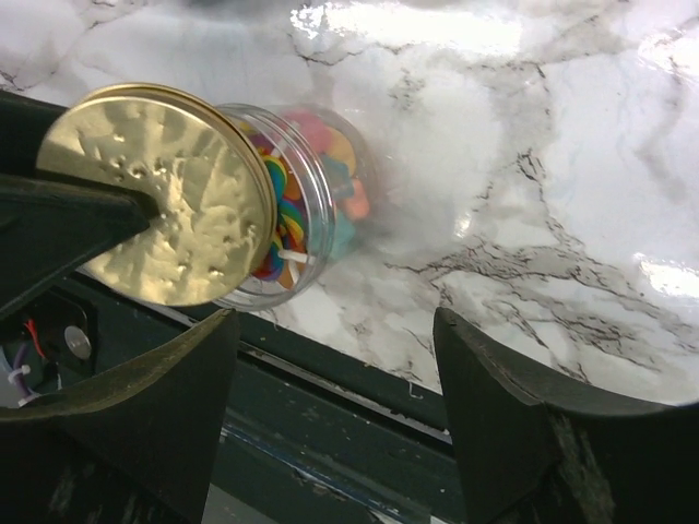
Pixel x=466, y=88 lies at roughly 18 centimeters from the camera.
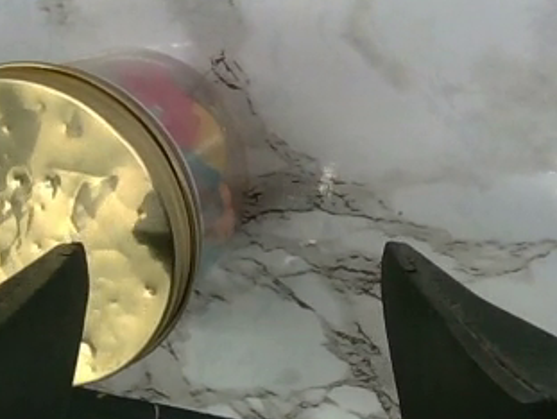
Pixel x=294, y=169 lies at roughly 22 centimeters from the camera.
